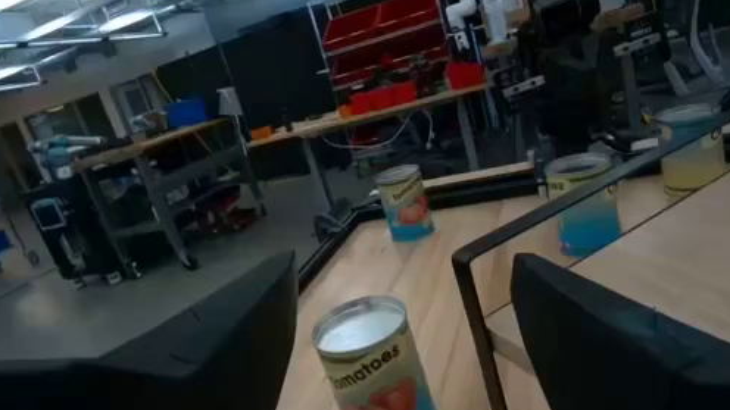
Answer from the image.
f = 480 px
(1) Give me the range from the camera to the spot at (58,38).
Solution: That's 4.7 m.
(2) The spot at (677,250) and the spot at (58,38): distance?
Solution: Roughly 5.8 m in a straight line.
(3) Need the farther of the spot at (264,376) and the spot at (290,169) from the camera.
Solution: The spot at (290,169) lies farther out.
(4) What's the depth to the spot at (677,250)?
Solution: About 0.2 m from the camera.
